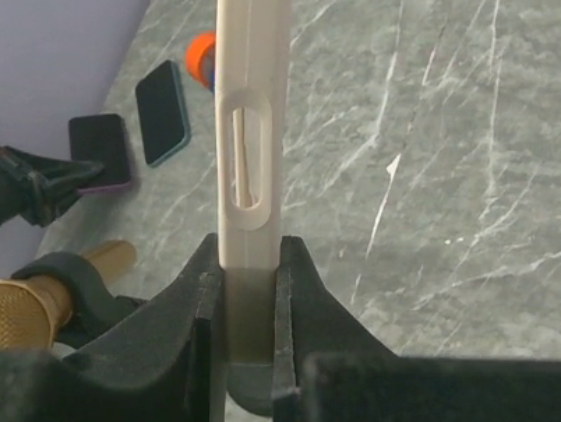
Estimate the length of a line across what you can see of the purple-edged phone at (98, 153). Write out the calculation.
Real span ≈ 7.1 cm
Edges: (72, 157), (129, 149)
Span in pixels = √((129 − 72)² + (157 − 149)²) = 58 px
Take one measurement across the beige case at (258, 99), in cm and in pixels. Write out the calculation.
Real span ≈ 1.2 cm
Edges: (216, 97), (285, 101)
Span in pixels = √((285 − 216)² + (101 − 97)²) = 69 px
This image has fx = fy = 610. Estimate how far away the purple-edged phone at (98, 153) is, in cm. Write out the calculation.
Distance from the camera = focal length × real span ÷ span in pixels = 610 × 7.1 ÷ 58 = 74.7 cm
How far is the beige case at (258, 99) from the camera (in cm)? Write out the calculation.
Distance from the camera = focal length × real span ÷ span in pixels = 610 × 1.2 ÷ 69 = 10.6 cm
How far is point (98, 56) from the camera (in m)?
0.92
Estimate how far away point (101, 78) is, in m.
0.92
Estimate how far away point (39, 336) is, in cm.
30.1
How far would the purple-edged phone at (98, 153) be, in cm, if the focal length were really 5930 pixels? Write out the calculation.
Distance from the camera = focal length × real span ÷ span in pixels = 5930 × 7.1 ÷ 58 = 725.9 cm
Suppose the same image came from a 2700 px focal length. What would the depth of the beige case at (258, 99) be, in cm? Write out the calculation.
Distance from the camera = focal length × real span ÷ span in pixels = 2700 × 1.2 ÷ 69 = 47.0 cm
